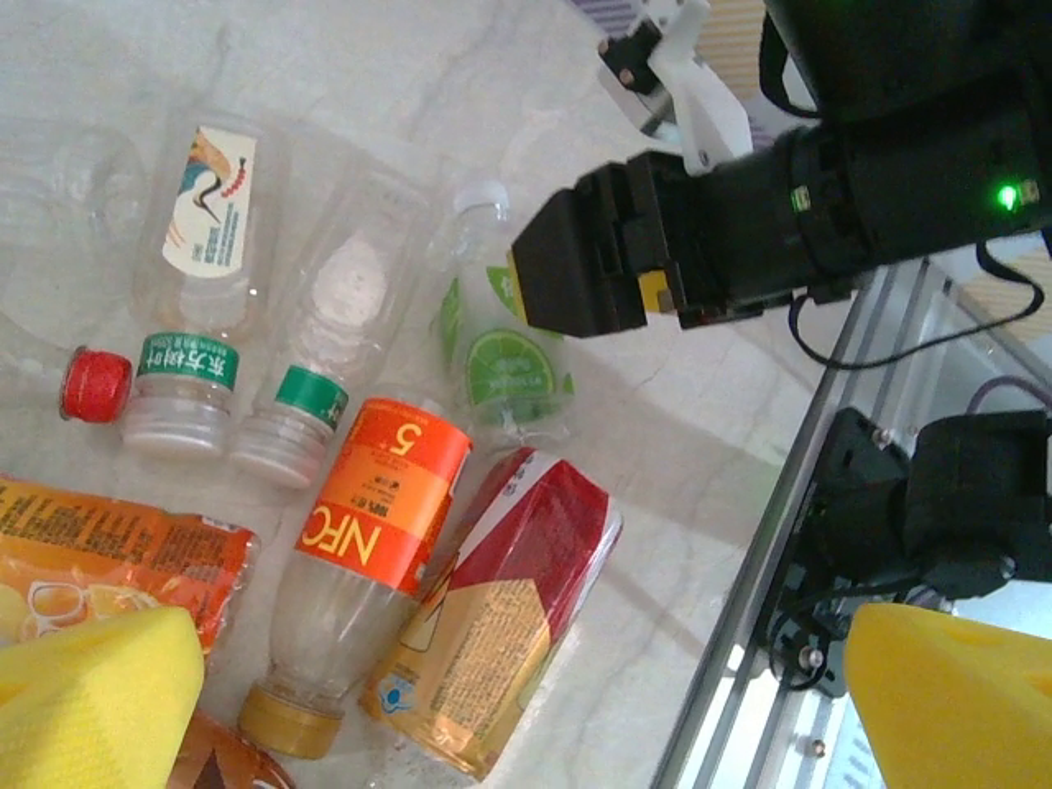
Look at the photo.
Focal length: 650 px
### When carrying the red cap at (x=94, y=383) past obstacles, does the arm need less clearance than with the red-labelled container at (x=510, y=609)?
yes

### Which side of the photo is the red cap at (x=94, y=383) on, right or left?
left

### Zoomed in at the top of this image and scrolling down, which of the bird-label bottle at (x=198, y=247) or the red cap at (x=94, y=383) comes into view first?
the bird-label bottle

